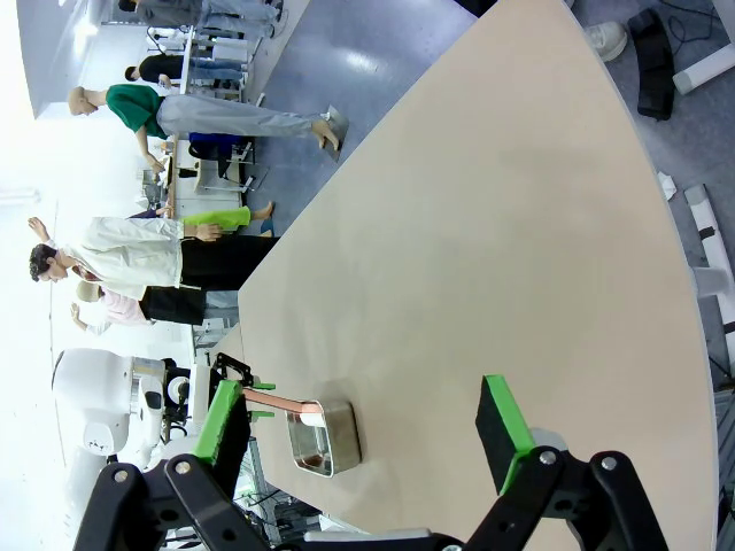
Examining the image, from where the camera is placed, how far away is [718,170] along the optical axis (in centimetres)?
77.0

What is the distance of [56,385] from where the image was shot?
18.41 inches

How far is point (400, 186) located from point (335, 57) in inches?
96.55

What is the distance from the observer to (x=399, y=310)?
0.528 meters

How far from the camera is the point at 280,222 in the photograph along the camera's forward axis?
139.83 inches

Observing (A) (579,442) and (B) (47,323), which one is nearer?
(A) (579,442)

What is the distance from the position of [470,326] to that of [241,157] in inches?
180.16

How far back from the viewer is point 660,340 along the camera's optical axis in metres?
0.248

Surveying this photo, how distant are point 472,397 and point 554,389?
10.4 centimetres

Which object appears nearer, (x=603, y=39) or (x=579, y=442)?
(x=579, y=442)

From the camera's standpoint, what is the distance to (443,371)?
1.499 feet

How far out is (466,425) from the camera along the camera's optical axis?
424 millimetres

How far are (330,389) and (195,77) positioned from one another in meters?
4.319

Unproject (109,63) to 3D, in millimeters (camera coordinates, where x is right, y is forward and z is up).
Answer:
(-3127, 3836, 2660)

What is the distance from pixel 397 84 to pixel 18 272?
509.0 centimetres

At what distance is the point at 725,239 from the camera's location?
77.2 centimetres

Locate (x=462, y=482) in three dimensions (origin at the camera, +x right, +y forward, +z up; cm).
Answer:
(10.5, 42.6, -22.4)

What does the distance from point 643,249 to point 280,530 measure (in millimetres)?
2548

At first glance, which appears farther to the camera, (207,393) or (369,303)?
(369,303)

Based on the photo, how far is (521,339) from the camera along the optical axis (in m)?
0.364

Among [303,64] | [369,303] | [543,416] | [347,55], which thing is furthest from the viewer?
[303,64]

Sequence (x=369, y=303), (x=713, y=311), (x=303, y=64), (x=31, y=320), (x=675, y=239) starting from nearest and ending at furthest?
(x=675, y=239) < (x=369, y=303) < (x=713, y=311) < (x=303, y=64) < (x=31, y=320)

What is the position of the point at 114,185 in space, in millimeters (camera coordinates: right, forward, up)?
(-3234, 4518, 1253)
